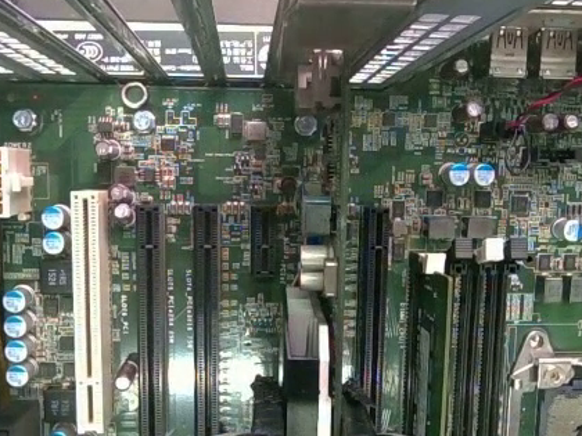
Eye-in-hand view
Question: How far into the scene is the motherboard at (x=437, y=169), counting from the camera?
Answer: The depth is 206 millimetres.

Question: How far is pixel (x=182, y=150) located from pixel (x=248, y=386)?
Answer: Around 92 millimetres, point to point.

Question: Estimate the distance from the camera to pixel (x=457, y=92).
Answer: Looks like 204 millimetres.

